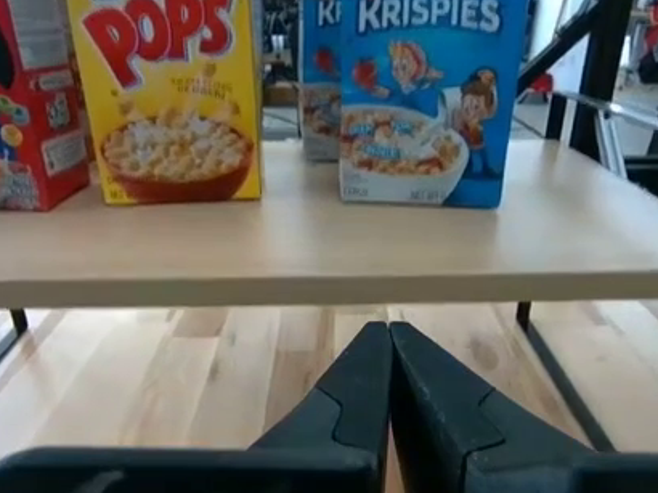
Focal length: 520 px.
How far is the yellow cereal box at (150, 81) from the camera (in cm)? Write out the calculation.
True size ≈ 7.3 cm
Opposite edges: (85, 83), (259, 80)
Size in the image = √((259 − 85)² + (83 − 80)²) = 174 px
Distance = focal length × true size ÷ size in the image = 520 × 7.3 ÷ 174 = 21.8 cm
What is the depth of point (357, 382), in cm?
7.5
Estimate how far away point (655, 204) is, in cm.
24.1
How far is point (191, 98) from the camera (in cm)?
22.5
